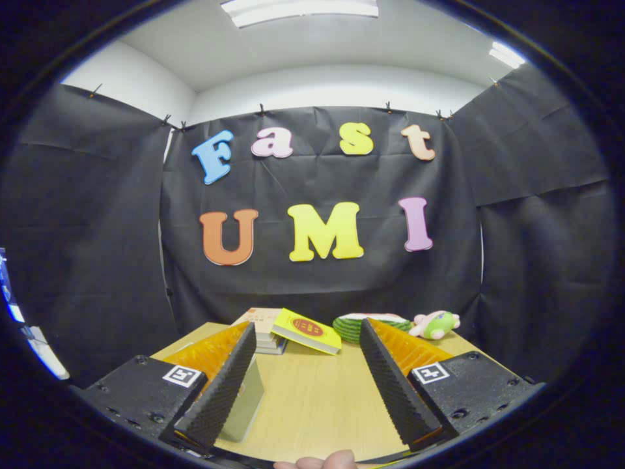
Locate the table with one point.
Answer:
(311, 398)

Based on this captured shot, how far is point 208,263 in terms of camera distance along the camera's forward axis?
0.981 metres

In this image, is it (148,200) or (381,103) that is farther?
(381,103)

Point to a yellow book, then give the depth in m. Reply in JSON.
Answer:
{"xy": [306, 331], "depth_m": 0.685}

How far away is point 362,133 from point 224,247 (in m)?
1.035

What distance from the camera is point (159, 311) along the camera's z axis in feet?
2.746

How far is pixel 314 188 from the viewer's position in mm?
1022

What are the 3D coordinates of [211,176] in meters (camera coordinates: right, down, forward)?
(-0.552, -0.372, 1.023)

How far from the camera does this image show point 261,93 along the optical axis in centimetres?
121.4

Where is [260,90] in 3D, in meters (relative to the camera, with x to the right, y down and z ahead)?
(-0.397, -1.309, 1.224)

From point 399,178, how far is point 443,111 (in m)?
0.908

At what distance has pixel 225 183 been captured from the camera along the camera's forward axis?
3.374 feet

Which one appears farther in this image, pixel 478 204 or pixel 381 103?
pixel 381 103

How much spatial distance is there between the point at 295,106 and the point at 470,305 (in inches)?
71.21

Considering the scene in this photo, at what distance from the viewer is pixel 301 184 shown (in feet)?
3.361

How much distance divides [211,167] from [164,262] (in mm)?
671

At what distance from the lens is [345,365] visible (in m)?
0.562

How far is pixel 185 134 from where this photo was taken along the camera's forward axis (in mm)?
1067
